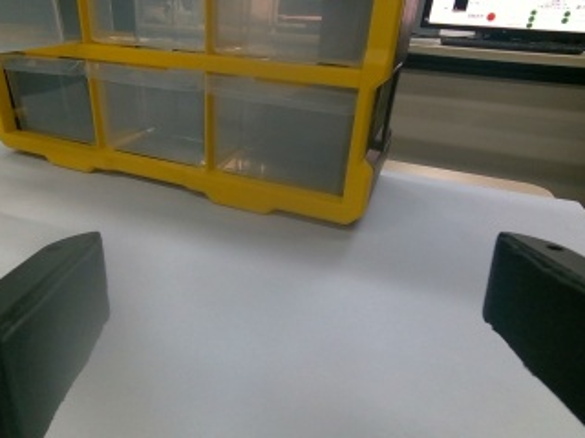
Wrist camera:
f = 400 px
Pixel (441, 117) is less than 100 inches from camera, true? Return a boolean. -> true
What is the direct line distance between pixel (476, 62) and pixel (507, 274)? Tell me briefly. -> I get 42.7 inches.
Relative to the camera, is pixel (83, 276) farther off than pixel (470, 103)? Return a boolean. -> false
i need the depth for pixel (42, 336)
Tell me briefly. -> I'd say 2.5 inches.
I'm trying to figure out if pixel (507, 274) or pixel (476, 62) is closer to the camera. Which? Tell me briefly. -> Pixel (507, 274) is closest.
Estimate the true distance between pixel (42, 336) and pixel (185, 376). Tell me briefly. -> It comes to 5.0 inches.
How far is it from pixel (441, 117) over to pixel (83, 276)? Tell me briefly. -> 44.6 inches
